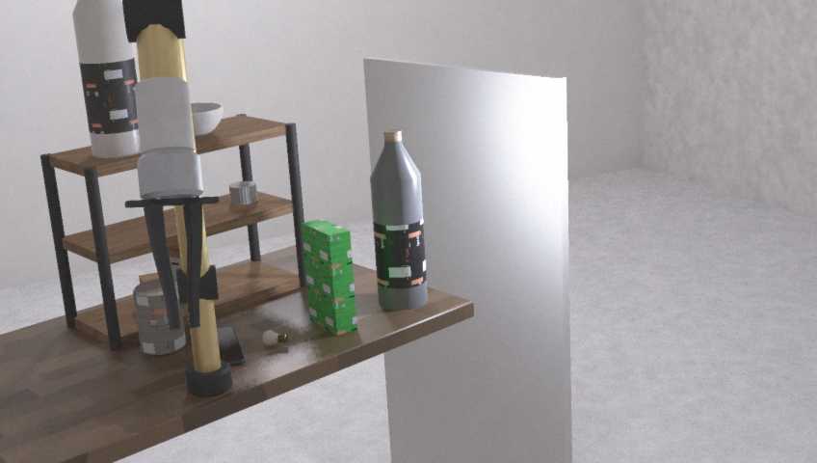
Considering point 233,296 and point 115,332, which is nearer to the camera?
point 115,332

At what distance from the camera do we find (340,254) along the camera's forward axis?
181.8 cm

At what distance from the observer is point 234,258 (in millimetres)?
4841

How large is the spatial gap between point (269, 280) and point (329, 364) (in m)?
0.37

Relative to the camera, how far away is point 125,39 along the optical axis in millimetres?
1791

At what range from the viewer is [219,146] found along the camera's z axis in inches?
75.39

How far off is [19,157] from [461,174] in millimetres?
2838

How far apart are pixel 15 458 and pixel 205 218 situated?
60.7 centimetres

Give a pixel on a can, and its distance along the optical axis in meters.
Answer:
(156, 320), 1.787 meters

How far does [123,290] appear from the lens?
451.0 cm

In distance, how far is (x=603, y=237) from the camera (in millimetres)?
4812

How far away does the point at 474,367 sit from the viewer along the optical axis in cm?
236.6

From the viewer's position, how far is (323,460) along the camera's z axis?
10.026 feet

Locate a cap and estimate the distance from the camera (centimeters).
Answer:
[243, 192], 204.9 centimeters

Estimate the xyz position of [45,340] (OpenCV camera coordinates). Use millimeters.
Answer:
(-623, 188, 1904)

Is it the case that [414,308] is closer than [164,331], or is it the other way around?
[164,331]

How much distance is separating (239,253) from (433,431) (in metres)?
2.53

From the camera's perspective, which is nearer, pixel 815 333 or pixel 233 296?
pixel 233 296

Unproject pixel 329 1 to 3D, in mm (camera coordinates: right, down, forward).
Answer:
(-355, -1025, 4950)
